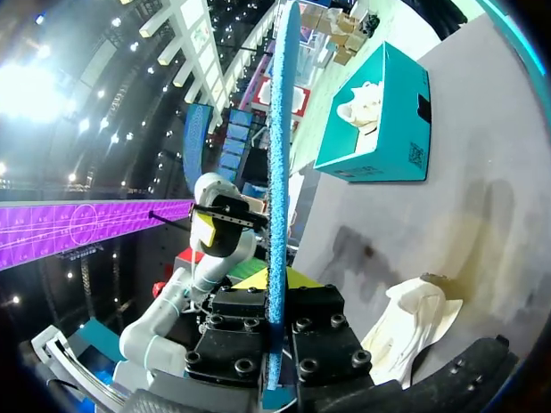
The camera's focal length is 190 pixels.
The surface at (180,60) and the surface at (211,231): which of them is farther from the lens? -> The surface at (180,60)
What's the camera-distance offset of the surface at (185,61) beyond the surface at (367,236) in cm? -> 454 cm
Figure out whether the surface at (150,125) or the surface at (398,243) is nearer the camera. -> The surface at (398,243)
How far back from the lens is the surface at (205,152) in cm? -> 715 cm
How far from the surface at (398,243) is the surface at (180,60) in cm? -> 801 cm
